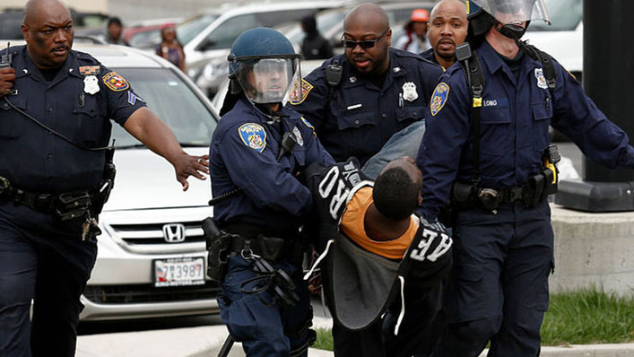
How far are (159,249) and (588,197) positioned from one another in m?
2.49

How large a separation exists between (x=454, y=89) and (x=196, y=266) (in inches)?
199

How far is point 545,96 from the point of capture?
959 centimetres

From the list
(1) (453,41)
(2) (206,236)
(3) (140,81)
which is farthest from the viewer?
(3) (140,81)

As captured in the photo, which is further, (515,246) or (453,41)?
(453,41)

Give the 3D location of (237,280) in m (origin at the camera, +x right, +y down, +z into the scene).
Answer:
(-0.29, 0.37, 8.90)

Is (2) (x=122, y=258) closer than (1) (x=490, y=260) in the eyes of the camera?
No

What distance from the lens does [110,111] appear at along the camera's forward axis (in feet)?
32.7

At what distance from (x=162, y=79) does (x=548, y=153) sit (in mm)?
7536

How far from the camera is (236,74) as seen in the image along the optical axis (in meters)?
9.07

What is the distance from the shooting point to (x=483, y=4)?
31.4 ft

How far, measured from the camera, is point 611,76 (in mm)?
13698

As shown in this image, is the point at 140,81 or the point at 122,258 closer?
the point at 122,258

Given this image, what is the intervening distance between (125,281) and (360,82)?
3.59m

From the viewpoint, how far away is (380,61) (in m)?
10.8

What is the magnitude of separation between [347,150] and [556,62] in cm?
135

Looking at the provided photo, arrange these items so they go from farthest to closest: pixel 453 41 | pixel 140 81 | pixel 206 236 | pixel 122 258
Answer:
1. pixel 140 81
2. pixel 122 258
3. pixel 453 41
4. pixel 206 236

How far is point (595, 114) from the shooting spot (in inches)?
391

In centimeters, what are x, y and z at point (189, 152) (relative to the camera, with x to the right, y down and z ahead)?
(-82, -17, 1582)

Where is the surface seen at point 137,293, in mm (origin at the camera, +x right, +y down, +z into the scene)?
(-1035, 665, 14200)

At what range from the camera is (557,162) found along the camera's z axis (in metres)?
9.65

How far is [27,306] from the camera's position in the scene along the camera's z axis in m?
9.61

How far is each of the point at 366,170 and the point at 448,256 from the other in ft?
3.76
